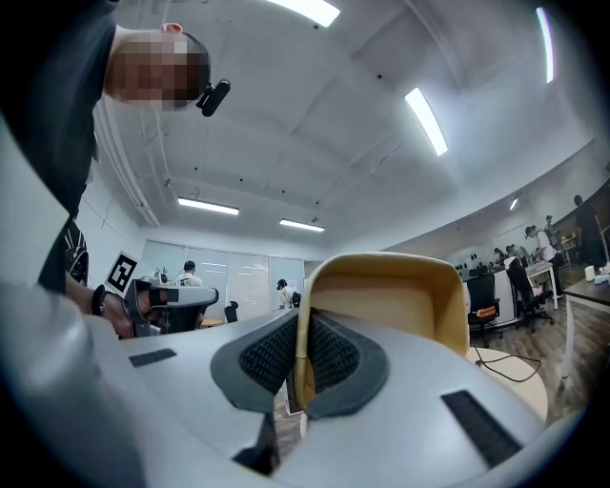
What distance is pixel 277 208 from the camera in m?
4.094

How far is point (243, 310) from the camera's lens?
133.14 inches

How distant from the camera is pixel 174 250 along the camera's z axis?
2.987m

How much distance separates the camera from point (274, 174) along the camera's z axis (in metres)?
3.158

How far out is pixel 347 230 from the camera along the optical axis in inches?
182.67

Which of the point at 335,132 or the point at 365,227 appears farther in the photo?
the point at 365,227

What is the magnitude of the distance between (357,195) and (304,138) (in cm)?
222.0

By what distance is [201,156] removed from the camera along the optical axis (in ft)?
7.866

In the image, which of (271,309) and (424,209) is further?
(271,309)

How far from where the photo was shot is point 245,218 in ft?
13.691

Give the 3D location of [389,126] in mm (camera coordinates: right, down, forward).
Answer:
(1519, -2091, 2008)

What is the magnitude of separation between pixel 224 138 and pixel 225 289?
3427mm

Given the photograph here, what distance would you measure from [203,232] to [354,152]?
4238mm

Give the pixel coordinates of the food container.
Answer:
(401,295)

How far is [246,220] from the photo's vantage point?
4.181 m

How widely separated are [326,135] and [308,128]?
0.375 metres

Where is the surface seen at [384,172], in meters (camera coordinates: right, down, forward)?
(1.922, -1.661, 3.097)
